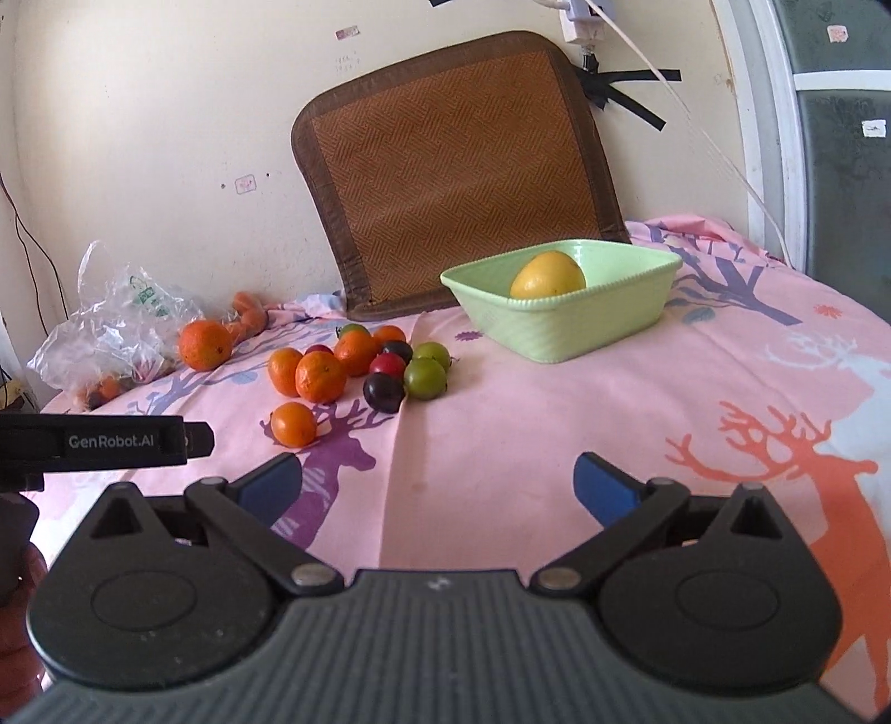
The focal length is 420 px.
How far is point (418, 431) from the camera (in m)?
0.25
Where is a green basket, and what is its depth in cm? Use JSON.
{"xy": [629, 280], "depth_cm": 26.0}
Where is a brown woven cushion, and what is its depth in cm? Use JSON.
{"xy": [468, 152], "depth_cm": 47.9}
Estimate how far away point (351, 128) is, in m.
0.47
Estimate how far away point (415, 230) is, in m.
0.53
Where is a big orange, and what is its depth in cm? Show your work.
Location: (320, 380)
Opposite edges: (321, 351), (321, 403)
Apparent span = 403 − 351 = 52 px
True span ≈ 3.8 cm
Depth = focal length × true span ÷ apparent span = 420 × 3.8 ÷ 52 = 30.7 cm
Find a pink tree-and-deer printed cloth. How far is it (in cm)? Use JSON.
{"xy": [762, 375], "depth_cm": 20.7}
